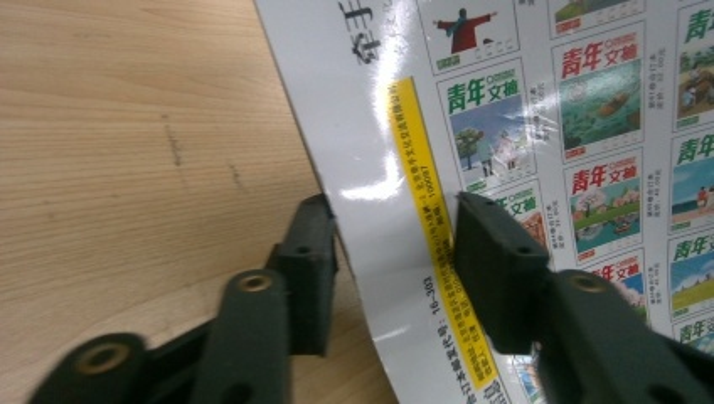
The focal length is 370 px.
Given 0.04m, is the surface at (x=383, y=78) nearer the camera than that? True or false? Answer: false
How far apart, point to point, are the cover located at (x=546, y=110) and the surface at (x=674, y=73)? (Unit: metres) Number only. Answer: 0.058
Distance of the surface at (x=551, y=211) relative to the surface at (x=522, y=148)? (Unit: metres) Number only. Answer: 0.023
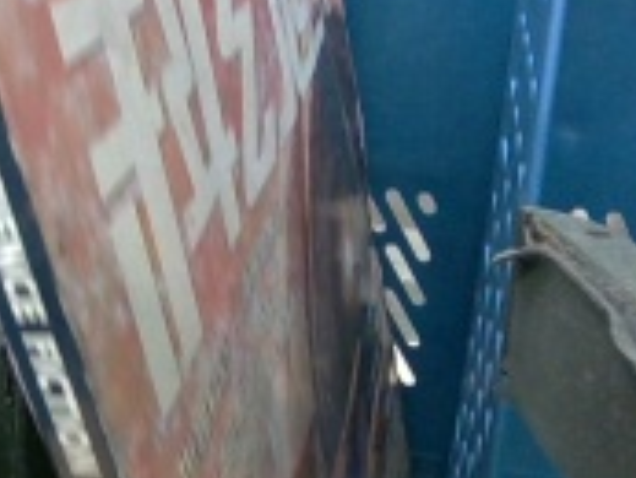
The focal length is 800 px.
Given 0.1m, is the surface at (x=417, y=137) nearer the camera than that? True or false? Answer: false
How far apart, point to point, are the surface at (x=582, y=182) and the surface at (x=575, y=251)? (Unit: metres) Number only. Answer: 0.179
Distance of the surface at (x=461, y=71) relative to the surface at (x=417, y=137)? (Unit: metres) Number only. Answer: 0.026
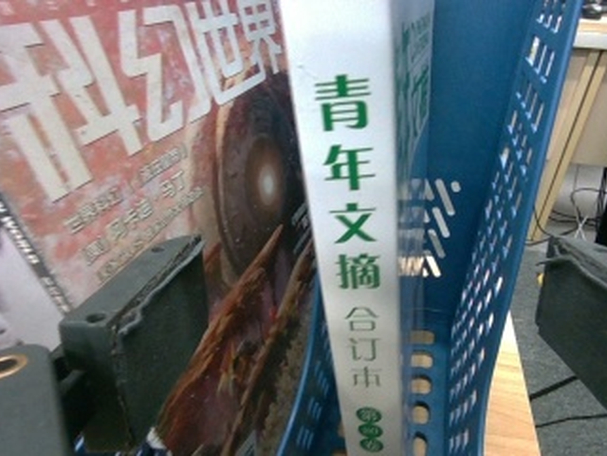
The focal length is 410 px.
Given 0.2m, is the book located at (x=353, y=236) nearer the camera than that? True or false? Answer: true
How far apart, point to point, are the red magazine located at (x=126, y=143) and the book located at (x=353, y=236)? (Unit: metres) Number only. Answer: 0.089
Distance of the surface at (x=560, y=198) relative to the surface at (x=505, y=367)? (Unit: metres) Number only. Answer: 1.724
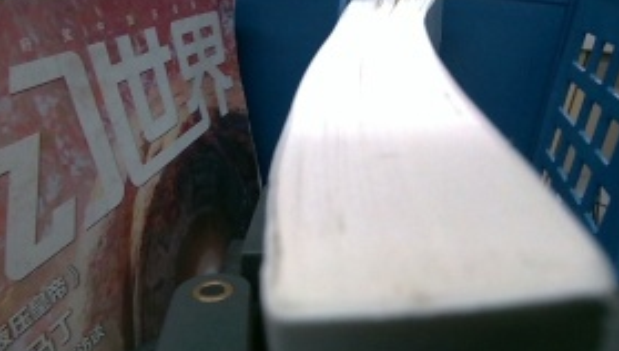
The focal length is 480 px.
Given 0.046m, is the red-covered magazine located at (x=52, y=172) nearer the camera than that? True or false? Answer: false
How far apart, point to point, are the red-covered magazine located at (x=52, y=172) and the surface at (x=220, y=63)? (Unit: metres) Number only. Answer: 0.099
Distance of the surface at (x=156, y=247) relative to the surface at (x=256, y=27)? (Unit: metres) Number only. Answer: 0.113
